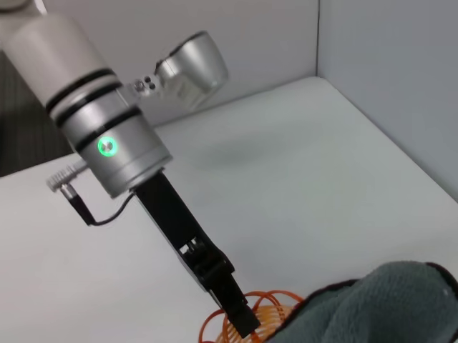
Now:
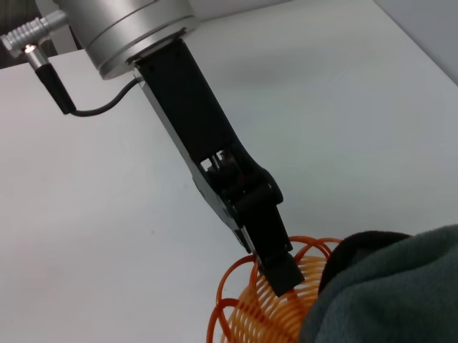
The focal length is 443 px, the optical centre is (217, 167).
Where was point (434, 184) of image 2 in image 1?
[377, 238]
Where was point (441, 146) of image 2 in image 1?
[382, 206]
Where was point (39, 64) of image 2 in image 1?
[70, 196]
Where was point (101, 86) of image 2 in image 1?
hidden
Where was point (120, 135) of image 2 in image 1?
[124, 220]
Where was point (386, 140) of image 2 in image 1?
[337, 205]
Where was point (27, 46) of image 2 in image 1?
[62, 184]
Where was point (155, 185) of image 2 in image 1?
[156, 259]
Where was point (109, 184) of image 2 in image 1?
[118, 262]
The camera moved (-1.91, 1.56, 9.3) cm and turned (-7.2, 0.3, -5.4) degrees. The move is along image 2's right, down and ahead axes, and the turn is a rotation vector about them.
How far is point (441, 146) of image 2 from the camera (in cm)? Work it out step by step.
Same point in image 1: (382, 206)
Lens distortion: small
Without the rotation = (382, 206) rotated by (7.2, -0.3, 5.4) degrees = (377, 165)
Disparity in x = 377 - 441 = -64 px
Pixels from centre = 377 - 217 = 160 px
Depth = (focal length * move right - pixels from centre * move ahead) / disparity = (443 * (-1.91) - 160 * 9.3) / (-64) = (-846.13 - 1488) / (-64) = -2334.13 / (-64) = 36.5 cm
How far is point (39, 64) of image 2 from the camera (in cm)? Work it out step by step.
Same point in image 1: (70, 196)
Lens distortion: small
Without the rotation = (70, 196) rotated by (7.2, -0.3, 5.4) degrees = (68, 126)
Disparity in y = 126 - 64 = 62 px
Pixels from centre = 126 - 167 = -41 px
Depth = (focal length * move down - pixels from centre * move ahead) / disparity = (443 * 1.56 - (-41) * 9.3) / 62 = (691.08 - (-381.3)) / 62 = 1072.38 / 62 = 17.3 cm
